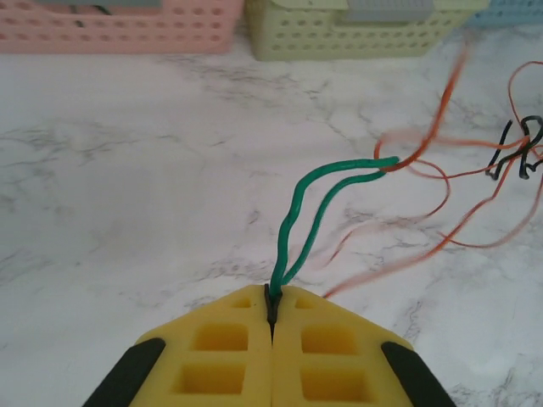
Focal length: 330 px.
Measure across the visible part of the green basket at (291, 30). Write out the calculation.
Physical size ≈ 19.7 cm
Edge pixels: (249, 30), (450, 30)
Apparent size = 450 − 249 = 201 px
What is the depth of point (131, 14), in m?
0.242
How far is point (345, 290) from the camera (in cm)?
27.5
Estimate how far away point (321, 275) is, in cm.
27.4
